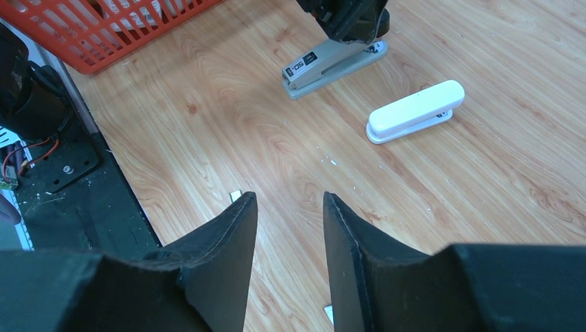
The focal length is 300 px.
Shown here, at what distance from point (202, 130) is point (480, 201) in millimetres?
336

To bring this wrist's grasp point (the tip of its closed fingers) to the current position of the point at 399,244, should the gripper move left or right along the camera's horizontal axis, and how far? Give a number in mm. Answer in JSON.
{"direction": "right", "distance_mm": 36}

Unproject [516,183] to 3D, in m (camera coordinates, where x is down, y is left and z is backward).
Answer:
(0.021, -0.250, -0.323)

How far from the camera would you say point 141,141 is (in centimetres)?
38.0

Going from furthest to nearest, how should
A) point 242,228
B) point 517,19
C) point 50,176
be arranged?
point 517,19 > point 50,176 > point 242,228

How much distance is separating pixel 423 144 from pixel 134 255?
1.158 ft

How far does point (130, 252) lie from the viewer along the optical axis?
32.6cm

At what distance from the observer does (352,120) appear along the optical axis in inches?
14.50

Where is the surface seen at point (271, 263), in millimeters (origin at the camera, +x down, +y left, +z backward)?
(104, 19, -313)

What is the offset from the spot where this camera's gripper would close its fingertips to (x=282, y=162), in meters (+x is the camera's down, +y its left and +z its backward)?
(-0.020, 0.003, -0.205)

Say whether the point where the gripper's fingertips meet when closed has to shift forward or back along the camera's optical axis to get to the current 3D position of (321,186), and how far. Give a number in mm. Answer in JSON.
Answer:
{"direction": "forward", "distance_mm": 191}

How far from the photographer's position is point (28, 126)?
1.130 feet

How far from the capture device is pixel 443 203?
32.2 cm

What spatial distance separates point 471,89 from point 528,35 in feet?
0.403

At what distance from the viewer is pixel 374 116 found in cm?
32.5

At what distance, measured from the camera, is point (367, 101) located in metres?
0.377

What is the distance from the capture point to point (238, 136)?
0.372m

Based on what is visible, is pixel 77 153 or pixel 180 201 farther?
pixel 77 153

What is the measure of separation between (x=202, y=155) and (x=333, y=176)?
0.533 feet

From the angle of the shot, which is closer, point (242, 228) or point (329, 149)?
point (242, 228)

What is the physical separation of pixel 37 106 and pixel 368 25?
1.247 ft

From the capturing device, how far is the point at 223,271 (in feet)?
0.262

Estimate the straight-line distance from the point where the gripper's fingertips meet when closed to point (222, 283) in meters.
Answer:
0.073

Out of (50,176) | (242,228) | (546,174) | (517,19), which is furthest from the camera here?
(517,19)

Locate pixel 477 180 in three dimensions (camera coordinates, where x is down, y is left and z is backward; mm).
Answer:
(18, -209, -329)

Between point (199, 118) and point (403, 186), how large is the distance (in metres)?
0.266

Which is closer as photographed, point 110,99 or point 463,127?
point 463,127
